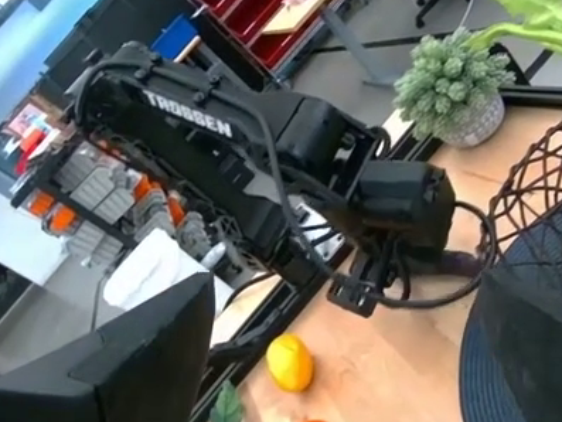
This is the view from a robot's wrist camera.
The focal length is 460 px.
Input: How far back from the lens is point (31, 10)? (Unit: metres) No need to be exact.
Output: 4.25 m
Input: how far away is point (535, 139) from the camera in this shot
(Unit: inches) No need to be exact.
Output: 21 in
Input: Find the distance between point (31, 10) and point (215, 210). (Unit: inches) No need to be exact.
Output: 183 in
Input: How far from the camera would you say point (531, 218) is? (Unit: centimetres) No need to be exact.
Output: 47 cm
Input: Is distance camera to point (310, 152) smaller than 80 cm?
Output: Yes
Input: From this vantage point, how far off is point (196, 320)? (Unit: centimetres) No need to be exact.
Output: 9 cm
